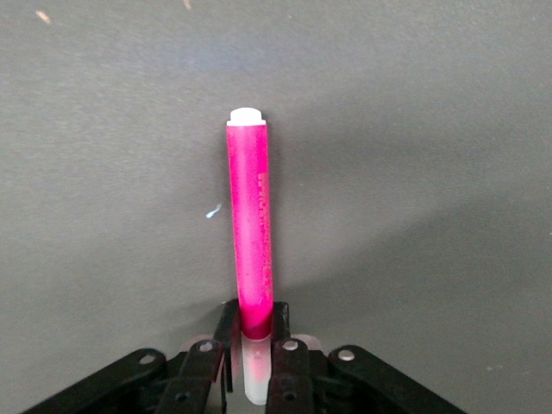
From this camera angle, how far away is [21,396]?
169 mm

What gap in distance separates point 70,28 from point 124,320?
0.424 feet

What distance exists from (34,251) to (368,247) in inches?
6.10

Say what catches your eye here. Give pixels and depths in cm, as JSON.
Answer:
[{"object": "pink marker", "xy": [247, 250], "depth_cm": 13.7}]

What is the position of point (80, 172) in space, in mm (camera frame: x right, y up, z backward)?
(-86, 17, -144)

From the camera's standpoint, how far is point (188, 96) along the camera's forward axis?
139 mm

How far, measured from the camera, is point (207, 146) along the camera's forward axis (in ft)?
0.473

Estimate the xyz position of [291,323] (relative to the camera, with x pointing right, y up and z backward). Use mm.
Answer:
(7, -56, -167)

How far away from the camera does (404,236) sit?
159 mm

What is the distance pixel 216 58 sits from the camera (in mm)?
136

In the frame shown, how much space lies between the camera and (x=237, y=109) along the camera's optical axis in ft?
0.462

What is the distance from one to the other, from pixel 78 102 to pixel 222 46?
64 millimetres

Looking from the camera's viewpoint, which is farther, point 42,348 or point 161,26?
point 42,348

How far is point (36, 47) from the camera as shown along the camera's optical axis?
13.2 centimetres

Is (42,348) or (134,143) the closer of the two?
(134,143)

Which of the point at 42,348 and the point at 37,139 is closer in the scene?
the point at 37,139

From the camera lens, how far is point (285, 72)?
0.455 feet

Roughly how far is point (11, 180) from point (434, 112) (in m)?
0.186
